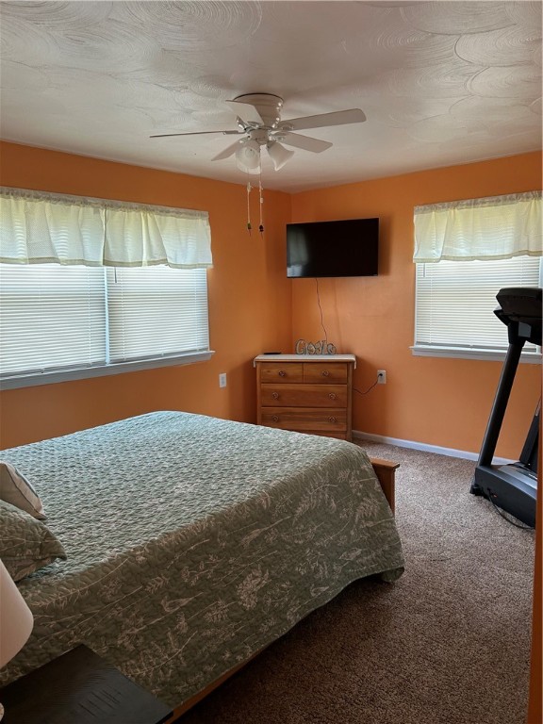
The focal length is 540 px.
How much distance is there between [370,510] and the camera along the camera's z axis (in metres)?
2.58

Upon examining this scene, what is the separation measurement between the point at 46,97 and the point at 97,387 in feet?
6.45

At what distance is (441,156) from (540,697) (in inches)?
147

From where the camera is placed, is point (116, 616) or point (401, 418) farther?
point (401, 418)

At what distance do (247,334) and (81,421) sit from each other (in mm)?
1826

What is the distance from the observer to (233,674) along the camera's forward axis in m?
2.03

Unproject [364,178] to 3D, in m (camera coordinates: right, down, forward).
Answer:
(0.82, -1.63, 4.75)

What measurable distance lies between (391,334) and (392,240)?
2.71ft

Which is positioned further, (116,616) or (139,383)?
(139,383)

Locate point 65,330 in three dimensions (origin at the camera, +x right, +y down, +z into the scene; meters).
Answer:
(-1.43, -0.22, 3.72)

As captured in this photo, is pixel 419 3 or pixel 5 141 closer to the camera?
pixel 419 3

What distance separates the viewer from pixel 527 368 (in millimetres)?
4070

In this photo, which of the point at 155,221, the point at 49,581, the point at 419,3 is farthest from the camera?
the point at 155,221

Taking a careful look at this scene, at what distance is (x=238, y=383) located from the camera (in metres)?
5.03

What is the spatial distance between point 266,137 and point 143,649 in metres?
2.39

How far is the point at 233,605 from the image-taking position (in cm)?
189

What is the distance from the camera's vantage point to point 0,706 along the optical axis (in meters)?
1.05

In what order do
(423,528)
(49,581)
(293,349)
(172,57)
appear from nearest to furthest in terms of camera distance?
(49,581) → (172,57) → (423,528) → (293,349)

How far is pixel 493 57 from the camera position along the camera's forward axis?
7.36 ft

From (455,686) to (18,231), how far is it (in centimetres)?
336

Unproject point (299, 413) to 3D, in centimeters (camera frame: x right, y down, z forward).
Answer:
(25, 46, 480)

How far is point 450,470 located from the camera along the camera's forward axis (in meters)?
4.25

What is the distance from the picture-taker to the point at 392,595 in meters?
2.57
